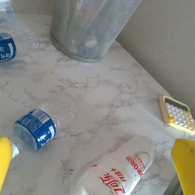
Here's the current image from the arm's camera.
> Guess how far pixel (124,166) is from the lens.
approx. 30.3 centimeters
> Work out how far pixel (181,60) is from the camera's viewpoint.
approx. 64.8 centimeters
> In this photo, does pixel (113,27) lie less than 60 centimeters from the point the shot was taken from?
yes
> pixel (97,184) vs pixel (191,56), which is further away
pixel (191,56)
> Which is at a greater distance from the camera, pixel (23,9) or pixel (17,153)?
pixel (23,9)
